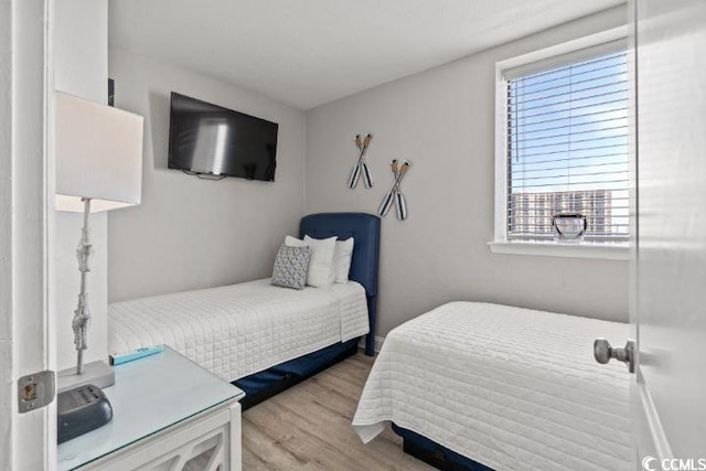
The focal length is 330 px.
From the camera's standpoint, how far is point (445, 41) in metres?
2.33

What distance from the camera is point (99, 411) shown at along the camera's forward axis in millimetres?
884

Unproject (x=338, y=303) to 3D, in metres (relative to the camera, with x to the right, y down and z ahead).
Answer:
(-0.12, 0.55, 2.66)

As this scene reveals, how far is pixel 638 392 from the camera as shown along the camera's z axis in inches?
26.1

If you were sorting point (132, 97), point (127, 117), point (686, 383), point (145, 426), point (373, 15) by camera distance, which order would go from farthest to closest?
point (132, 97) → point (373, 15) → point (127, 117) → point (145, 426) → point (686, 383)

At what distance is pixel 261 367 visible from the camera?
2.12m

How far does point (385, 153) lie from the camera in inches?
119

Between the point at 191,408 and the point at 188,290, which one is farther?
the point at 188,290

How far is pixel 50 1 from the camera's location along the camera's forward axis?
46 centimetres

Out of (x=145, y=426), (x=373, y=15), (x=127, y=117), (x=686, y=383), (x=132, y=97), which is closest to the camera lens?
(x=686, y=383)

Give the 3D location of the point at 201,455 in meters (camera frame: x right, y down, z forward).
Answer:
(-0.51, 0.73, 1.09)

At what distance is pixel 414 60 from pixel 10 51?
263cm

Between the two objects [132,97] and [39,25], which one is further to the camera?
[132,97]

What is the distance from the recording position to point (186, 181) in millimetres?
2793

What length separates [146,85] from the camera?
8.32 ft

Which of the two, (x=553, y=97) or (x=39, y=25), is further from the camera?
(x=553, y=97)

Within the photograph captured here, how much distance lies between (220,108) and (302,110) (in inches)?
44.5

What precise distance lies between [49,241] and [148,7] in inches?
87.2

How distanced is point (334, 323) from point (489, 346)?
4.50 feet

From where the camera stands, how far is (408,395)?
5.29 ft

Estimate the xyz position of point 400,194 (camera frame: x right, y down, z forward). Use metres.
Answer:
(0.43, -0.36, 2.92)

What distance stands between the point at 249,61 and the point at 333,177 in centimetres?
130

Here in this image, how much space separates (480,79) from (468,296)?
5.41 ft
